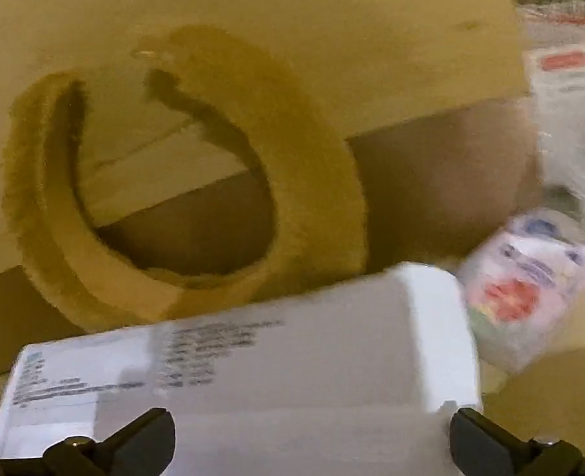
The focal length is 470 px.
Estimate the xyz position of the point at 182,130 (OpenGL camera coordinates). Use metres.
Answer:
(-0.053, 0.053, -0.229)

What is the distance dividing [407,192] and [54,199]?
0.181 metres

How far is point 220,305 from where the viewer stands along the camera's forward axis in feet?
0.807

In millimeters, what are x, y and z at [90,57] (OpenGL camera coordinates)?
(-95, 88, -205)

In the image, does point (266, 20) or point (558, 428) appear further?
point (266, 20)

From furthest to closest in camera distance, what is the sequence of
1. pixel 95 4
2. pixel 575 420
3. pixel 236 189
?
1. pixel 236 189
2. pixel 95 4
3. pixel 575 420

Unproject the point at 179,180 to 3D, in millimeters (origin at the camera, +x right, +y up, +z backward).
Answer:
(-58, 30, -246)

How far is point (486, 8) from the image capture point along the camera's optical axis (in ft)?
0.605

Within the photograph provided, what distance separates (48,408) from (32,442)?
0.020m

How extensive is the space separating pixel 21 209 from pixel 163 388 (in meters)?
0.121

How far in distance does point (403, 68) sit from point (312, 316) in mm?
117

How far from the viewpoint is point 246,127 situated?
193mm

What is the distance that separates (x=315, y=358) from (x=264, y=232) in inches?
3.96

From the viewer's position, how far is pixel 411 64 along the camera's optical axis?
0.668ft

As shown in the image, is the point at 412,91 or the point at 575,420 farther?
the point at 412,91

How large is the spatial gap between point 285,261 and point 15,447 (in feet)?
0.550

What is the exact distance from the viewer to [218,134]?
0.230m

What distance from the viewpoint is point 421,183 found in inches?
9.42

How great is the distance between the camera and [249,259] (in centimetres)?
27.6

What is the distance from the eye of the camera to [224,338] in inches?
7.76

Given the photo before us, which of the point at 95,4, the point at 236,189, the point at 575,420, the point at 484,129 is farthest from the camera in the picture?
the point at 236,189

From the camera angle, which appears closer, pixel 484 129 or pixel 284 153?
pixel 284 153

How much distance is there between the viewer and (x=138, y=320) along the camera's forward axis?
24.8 cm
